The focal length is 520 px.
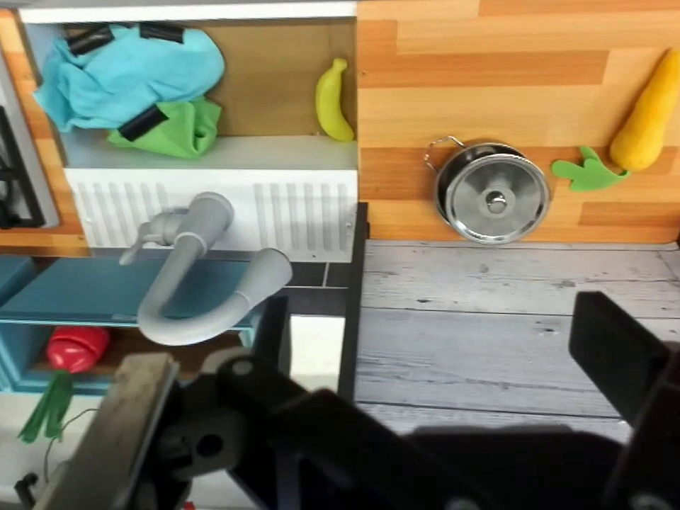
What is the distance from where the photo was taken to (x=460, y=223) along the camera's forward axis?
523 millimetres

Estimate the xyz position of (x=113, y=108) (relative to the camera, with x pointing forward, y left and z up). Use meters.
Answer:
(0.584, 0.253, 0.164)

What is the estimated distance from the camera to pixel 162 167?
0.588 m

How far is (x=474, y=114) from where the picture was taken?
493 millimetres

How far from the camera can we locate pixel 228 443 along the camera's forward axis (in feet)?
0.377

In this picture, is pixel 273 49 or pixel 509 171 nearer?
pixel 509 171

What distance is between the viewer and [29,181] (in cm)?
60.3

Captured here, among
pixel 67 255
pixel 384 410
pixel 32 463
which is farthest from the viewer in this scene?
pixel 32 463

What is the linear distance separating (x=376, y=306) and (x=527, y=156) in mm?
209

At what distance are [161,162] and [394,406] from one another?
388mm

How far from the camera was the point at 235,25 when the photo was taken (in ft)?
1.893

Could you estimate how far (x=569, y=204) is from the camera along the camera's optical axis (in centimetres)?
53.3

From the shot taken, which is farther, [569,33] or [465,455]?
[569,33]

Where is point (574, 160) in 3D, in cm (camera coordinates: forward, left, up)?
(50.8, -23.0, 9.3)

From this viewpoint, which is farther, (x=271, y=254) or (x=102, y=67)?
(x=102, y=67)

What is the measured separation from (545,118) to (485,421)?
0.288m

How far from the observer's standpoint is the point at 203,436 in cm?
11.2

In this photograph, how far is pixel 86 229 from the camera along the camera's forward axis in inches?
25.02

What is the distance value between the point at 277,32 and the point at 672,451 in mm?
580

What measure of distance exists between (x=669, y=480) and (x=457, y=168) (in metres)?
0.441

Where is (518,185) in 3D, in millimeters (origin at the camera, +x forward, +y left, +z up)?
(491, -169, 66)

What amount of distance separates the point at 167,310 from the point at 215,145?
0.229m

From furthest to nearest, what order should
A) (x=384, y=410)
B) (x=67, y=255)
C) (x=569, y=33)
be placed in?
(x=67, y=255)
(x=569, y=33)
(x=384, y=410)
